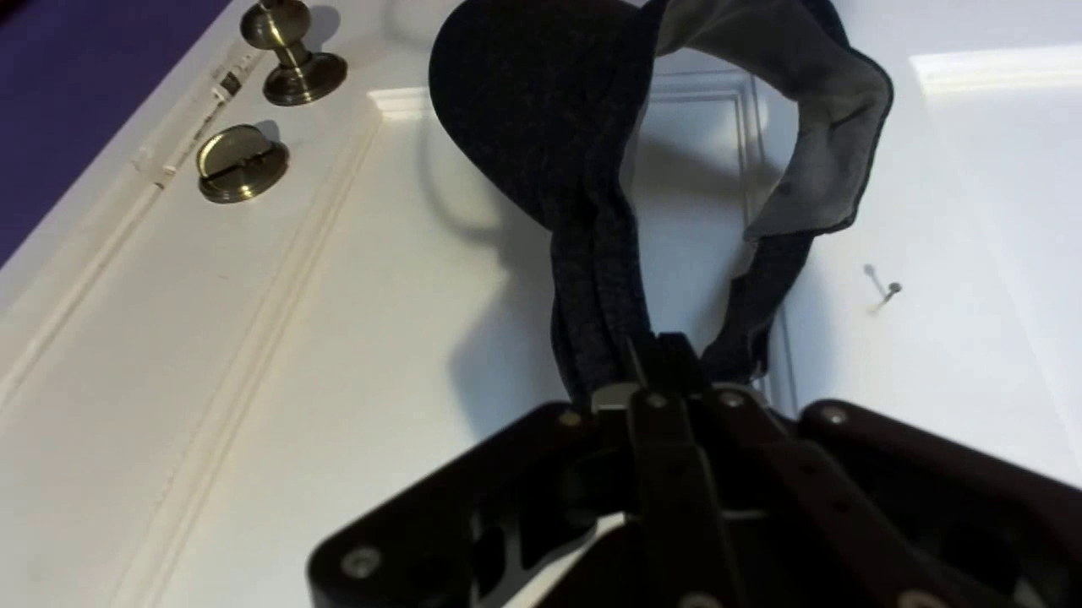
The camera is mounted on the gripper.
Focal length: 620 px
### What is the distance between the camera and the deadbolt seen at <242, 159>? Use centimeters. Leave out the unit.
43.3

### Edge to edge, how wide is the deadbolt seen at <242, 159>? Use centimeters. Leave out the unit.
6.1

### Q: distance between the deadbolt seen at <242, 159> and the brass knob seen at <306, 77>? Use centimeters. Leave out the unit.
10.6

